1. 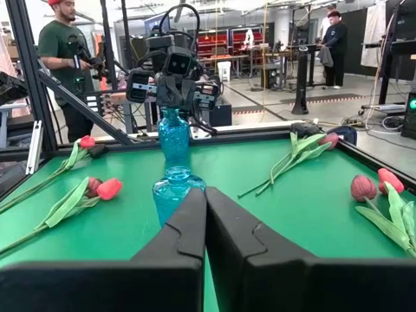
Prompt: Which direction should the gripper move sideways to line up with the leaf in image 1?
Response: right

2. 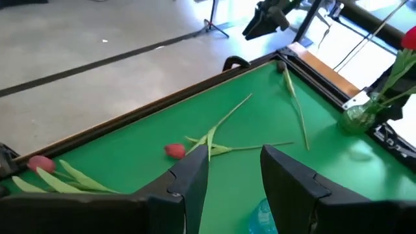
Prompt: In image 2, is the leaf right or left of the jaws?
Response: left

